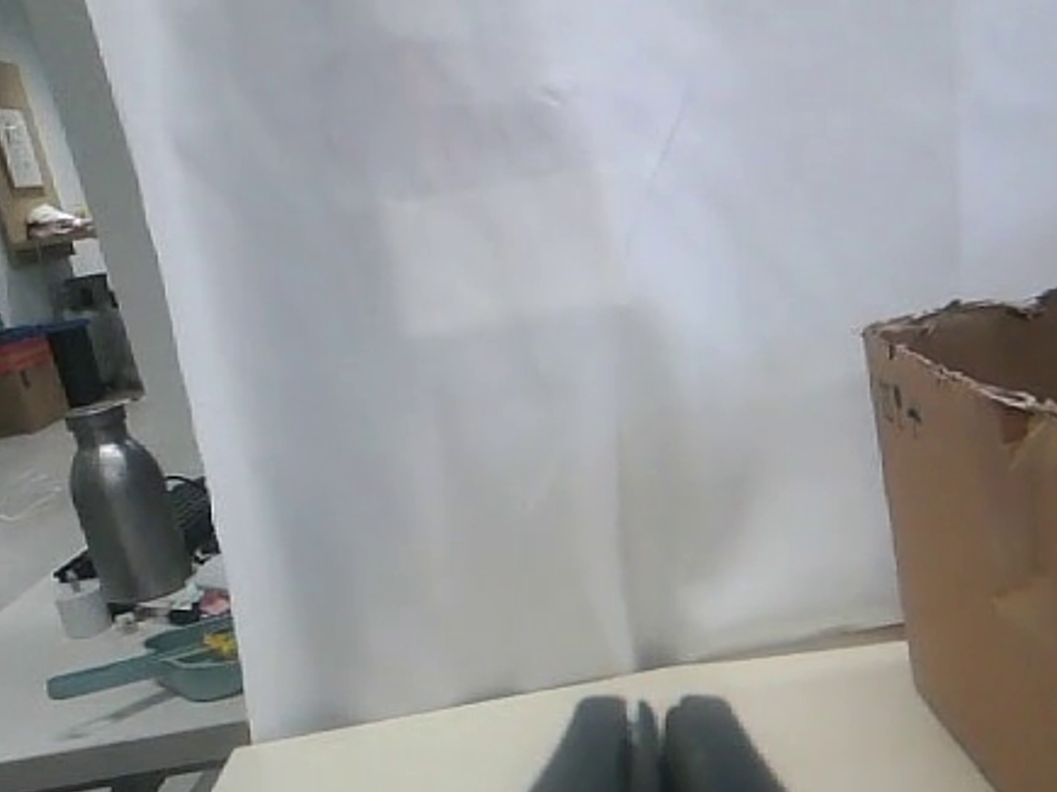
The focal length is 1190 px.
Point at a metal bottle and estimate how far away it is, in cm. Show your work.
Position in the image: (134, 542)
Edge pixels: (92, 406), (152, 599)
Size in pixels = sqrt((152 - 92)^2 + (599 - 406)^2) = 202 px
Physical size: about 16.8 cm
Distance from the camera = focal length * physical size / size in pixels = 1190 * 16.8 / 202 = 99.0 cm
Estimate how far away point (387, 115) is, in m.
0.594
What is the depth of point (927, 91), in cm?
62.0
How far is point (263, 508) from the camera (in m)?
0.652
